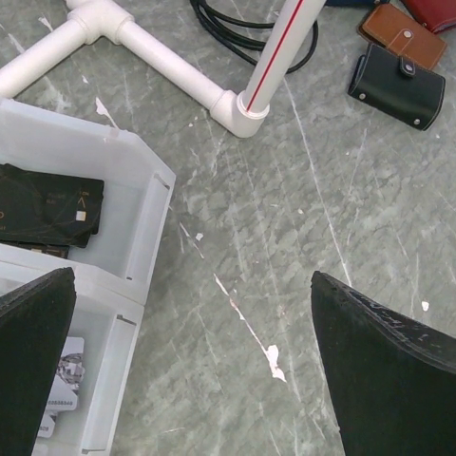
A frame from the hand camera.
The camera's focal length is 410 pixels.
- which way to nudge the arm for the black card holder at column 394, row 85, left or right
- Right.
- How far forward until the jaws are level with the black card holder (centimeters)? A rough figure will do. Spell it out.
- Thirty-five centimetres.
- From the tips of the fingers, how far forward along the approach axis is the white plastic pipe stand at column 98, row 18 (centimeters)? A rough figure will do. Spell it out.
- Thirty-five centimetres.
- How far is the white plastic pipe stand at column 98, row 18 displaced sideways from the gripper fingers (centimeters)? A rough figure will do. Spell it out.
- Eleven centimetres left.
